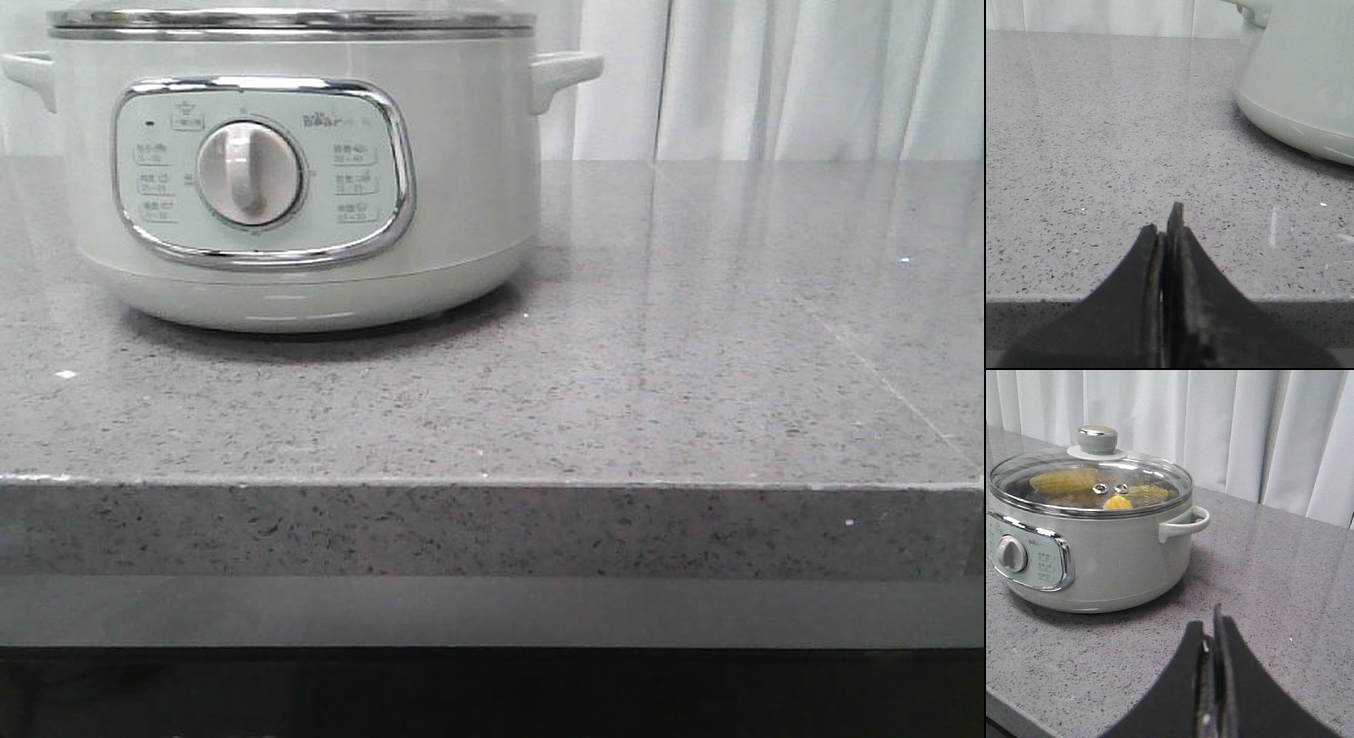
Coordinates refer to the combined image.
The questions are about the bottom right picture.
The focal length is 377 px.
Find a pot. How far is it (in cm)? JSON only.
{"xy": [1115, 562], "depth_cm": 39.9}
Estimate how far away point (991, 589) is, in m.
0.471
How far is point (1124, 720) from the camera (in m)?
0.067
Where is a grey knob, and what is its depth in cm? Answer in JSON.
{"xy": [1097, 439], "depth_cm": 44.2}
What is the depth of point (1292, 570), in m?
0.599
